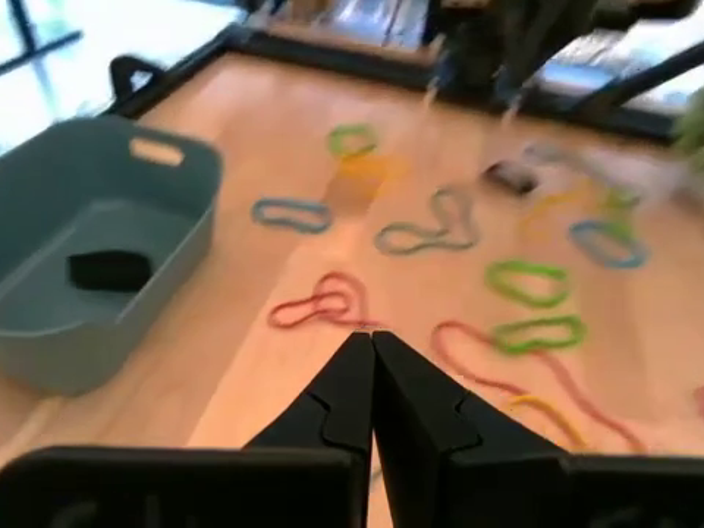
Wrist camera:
The point at column 123, row 390 and the point at column 52, row 242: which one is nearer to the camera? Tell me briefly. -> That would be the point at column 123, row 390.
What distance is there between the point at column 547, row 424 and the point at column 355, row 396? Report lengths in cm. Tell me briefly. -> Close to 28.9 cm.
distance from the point at column 52, row 242 to the point at column 250, row 79? Report lengths in cm. Tell me briefly. -> I'd say 38.2 cm.
distance the point at column 484, row 144 and the point at column 577, row 85
Report lengths in cm. Tell me briefly. -> Looks like 19.3 cm.
Range to the point at column 577, row 85? Report lengths in cm. Tell me briefly. -> Its depth is about 67.0 cm.
How far away does the point at column 250, row 79 sit from the point where this was shot? Report lengths in cm. Tell me briefly. -> 64.6 cm, roughly.
20 cm — is the point at column 547, row 424 closer than that to the camera? -> No.
